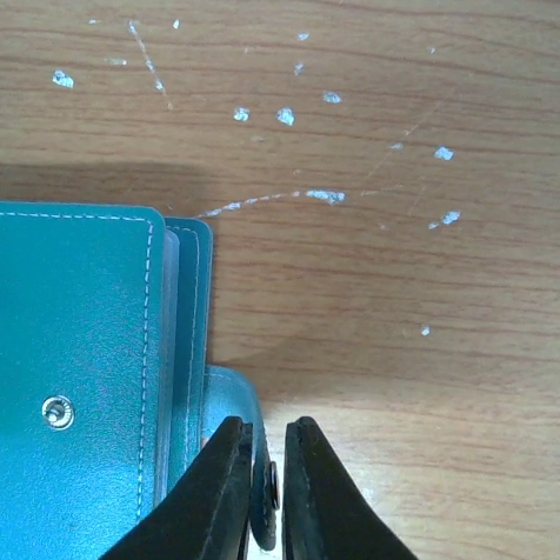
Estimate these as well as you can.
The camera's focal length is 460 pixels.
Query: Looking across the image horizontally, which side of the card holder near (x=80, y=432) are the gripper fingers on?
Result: right
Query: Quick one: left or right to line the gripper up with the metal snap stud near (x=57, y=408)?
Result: left
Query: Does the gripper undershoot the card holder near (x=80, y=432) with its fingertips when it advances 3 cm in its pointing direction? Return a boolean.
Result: false
